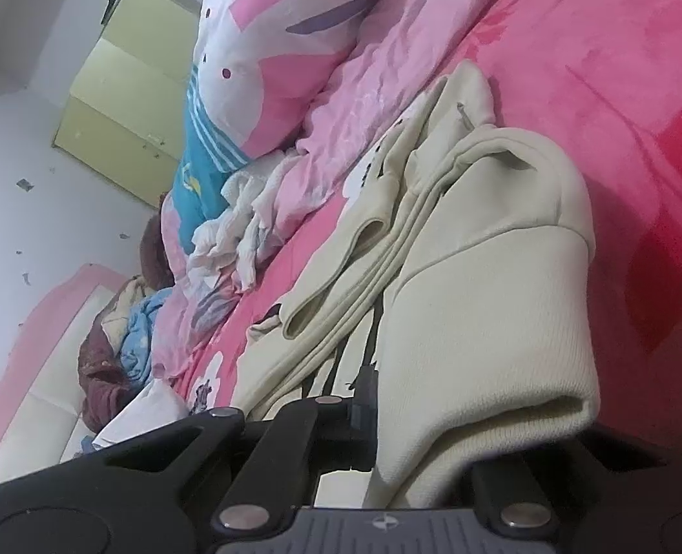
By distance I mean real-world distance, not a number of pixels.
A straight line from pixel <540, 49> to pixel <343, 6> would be 49.3 cm long.
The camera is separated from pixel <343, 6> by 75.0 cm.
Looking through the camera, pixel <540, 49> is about 37.5 cm away.
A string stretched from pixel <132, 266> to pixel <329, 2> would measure 176.0 cm.
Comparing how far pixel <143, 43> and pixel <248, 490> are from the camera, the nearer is pixel <248, 490>.
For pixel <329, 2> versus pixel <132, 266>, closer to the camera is pixel <329, 2>.
